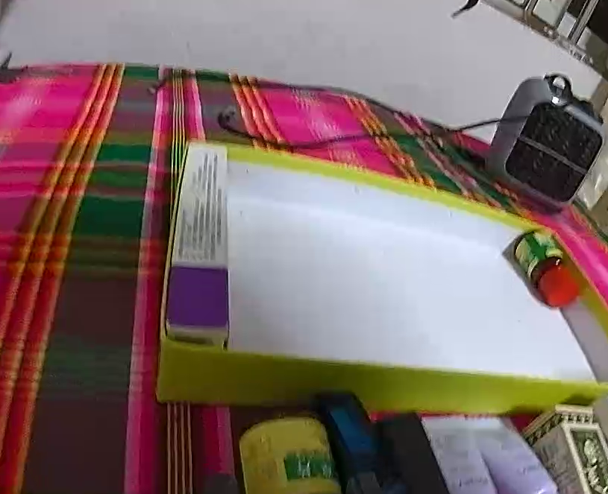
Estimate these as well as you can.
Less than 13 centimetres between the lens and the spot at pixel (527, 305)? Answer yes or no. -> no
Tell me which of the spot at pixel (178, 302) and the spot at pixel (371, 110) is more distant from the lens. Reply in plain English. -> The spot at pixel (371, 110) sits farther back.
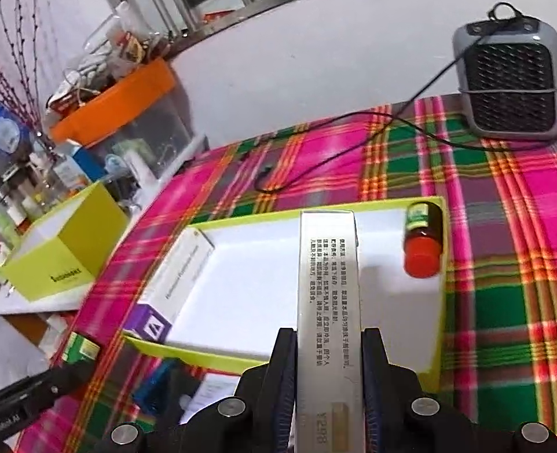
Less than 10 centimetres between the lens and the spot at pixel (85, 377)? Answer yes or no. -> no
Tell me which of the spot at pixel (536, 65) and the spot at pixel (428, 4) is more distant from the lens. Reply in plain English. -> The spot at pixel (428, 4) sits farther back.
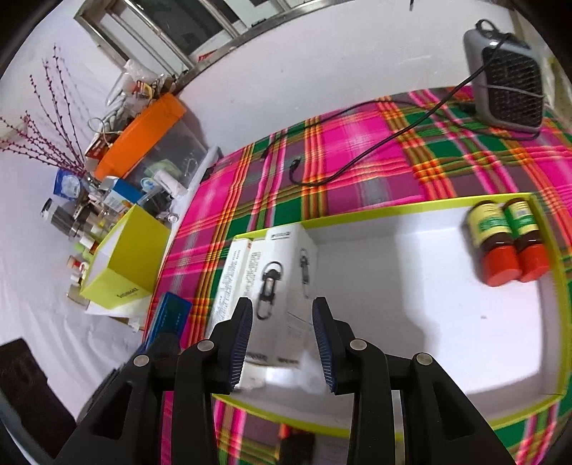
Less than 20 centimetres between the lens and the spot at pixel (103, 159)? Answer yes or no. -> no
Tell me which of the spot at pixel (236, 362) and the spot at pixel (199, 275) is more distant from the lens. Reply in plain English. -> The spot at pixel (199, 275) sits farther back.
